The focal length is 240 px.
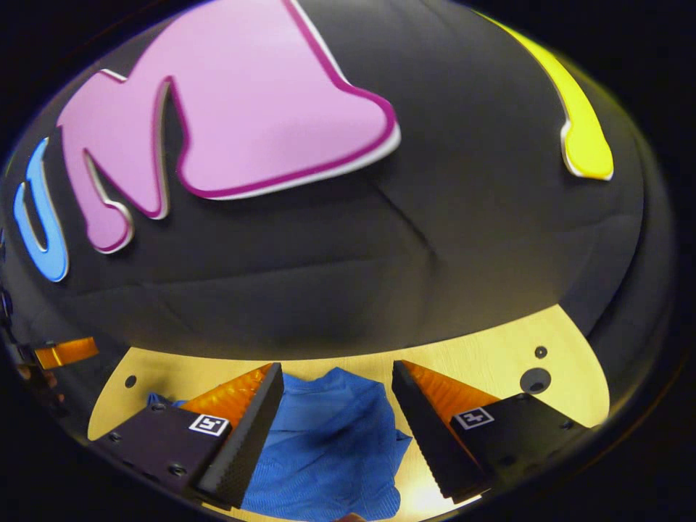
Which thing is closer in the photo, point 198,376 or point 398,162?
point 398,162

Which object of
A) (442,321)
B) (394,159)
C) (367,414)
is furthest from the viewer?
(442,321)

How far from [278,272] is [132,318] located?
0.357 meters

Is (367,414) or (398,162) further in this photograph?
(367,414)

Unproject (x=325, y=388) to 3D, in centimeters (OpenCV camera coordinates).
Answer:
(-2.6, 20.2, 28.0)

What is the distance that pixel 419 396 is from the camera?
3.74 inches

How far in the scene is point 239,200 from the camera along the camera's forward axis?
0.510 feet

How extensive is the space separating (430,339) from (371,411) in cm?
15.3

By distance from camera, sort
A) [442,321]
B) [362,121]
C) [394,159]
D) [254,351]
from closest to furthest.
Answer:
[362,121], [394,159], [442,321], [254,351]

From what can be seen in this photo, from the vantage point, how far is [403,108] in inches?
4.62

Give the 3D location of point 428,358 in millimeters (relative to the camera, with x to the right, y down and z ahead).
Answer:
(128, 168, 315)

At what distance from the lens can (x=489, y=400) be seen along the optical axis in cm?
7.5

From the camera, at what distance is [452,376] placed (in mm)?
273

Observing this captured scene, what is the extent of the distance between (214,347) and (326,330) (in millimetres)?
218

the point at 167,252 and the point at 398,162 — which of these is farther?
the point at 167,252

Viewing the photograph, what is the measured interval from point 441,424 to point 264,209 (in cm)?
18.7

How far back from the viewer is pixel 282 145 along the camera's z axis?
125mm

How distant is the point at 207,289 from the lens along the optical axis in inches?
8.81

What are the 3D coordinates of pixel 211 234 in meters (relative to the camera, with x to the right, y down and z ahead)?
(-0.118, -0.027, 0.176)

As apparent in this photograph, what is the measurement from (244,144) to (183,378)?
1.658 feet

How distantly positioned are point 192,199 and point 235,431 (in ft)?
0.588

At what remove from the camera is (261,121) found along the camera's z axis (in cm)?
11.1

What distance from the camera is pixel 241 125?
0.365 ft
